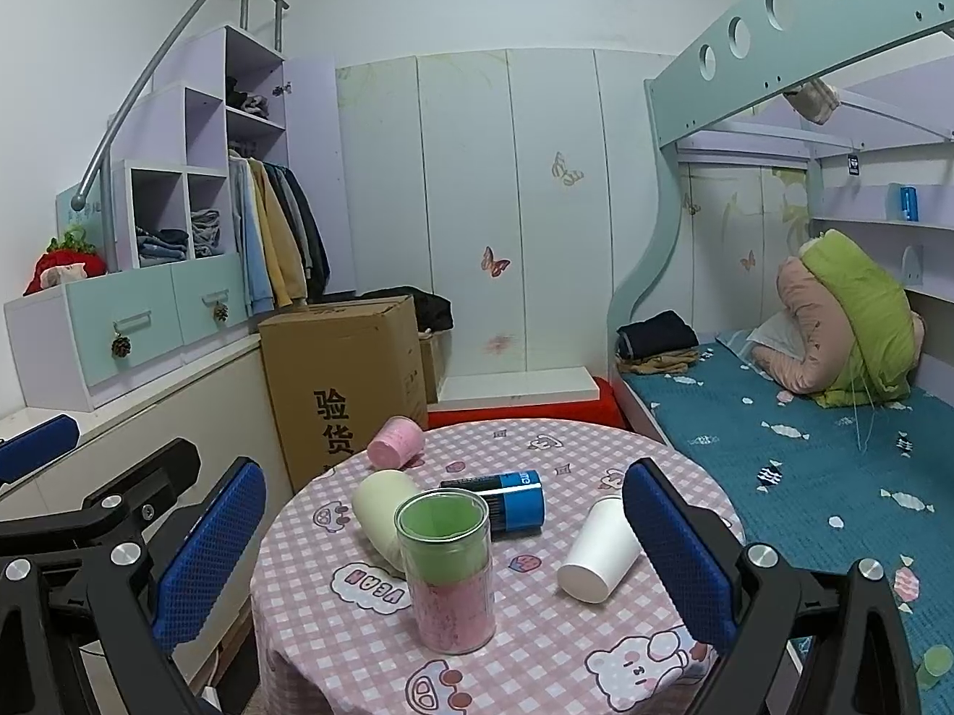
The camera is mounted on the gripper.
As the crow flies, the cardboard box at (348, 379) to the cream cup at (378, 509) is 90 cm.
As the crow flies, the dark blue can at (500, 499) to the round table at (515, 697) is 22 cm.
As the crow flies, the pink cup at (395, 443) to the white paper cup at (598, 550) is 35 cm.
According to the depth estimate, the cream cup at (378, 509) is 43 cm from the camera.
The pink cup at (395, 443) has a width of 9 cm.
